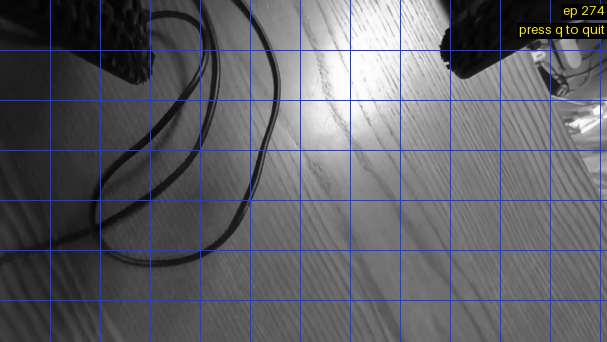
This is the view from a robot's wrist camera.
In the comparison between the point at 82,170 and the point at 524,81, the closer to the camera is the point at 82,170.
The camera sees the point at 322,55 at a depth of 11 inches.
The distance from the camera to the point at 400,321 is 11 inches.
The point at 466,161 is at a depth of 11 inches.
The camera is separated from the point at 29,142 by 9 inches.
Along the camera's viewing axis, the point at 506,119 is 12 inches out.
